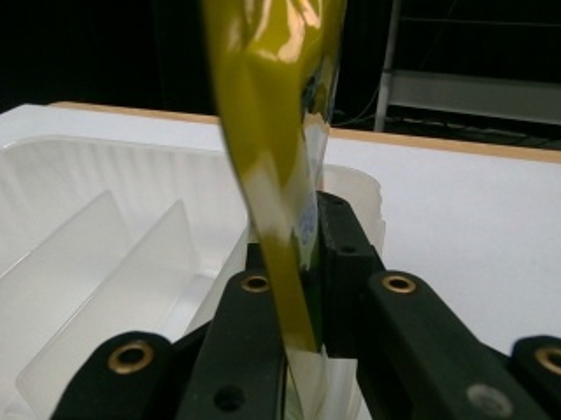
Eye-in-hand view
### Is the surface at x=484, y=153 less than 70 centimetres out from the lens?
Yep.

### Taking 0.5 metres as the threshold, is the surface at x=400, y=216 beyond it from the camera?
Nope.

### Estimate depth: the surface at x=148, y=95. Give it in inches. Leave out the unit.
60.7

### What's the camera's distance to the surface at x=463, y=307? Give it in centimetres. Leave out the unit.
23.8

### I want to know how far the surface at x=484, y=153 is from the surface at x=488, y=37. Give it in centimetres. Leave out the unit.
128.2

